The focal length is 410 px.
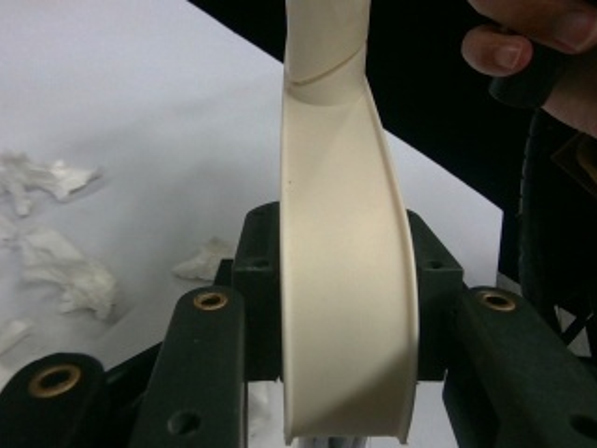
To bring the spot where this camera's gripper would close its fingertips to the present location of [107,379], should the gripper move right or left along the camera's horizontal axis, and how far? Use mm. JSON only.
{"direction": "left", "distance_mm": 36}

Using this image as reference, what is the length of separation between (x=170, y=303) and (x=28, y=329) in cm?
6.3

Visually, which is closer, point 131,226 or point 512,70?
point 512,70

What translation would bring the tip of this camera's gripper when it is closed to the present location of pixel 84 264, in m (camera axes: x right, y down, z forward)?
(-0.106, 0.011, 0.070)

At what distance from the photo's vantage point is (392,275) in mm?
74

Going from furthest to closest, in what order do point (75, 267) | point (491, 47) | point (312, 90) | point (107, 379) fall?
point (75, 267) > point (491, 47) > point (312, 90) > point (107, 379)

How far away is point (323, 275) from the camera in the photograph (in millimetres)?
75

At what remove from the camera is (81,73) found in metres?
0.311

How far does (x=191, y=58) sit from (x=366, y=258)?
1.288 ft

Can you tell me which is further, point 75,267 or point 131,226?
point 131,226

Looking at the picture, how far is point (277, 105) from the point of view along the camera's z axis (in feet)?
1.356

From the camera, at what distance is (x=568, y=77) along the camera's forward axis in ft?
0.546

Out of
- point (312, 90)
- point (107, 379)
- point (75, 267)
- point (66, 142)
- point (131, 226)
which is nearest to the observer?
point (107, 379)

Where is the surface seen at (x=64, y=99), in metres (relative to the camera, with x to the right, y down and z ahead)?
(-0.166, -0.088, 0.282)

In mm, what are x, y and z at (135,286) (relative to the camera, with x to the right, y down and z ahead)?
(-84, 32, 207)

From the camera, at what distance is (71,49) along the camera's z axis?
0.329 metres

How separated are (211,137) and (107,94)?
0.084m

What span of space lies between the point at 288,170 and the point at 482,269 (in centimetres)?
32.2

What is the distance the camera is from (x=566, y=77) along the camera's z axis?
0.167 m

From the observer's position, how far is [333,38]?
9.2cm

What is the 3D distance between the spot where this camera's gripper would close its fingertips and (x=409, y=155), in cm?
36.9

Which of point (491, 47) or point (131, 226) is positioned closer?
point (491, 47)

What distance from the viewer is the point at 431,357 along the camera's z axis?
0.077 meters

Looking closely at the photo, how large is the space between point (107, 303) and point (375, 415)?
15.1cm

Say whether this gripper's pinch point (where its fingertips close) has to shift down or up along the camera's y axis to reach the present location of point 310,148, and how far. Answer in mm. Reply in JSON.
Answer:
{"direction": "up", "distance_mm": 25}

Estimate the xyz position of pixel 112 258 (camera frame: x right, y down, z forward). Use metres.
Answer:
(-0.098, 0.018, 0.212)

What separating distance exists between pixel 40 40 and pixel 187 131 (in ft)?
0.467
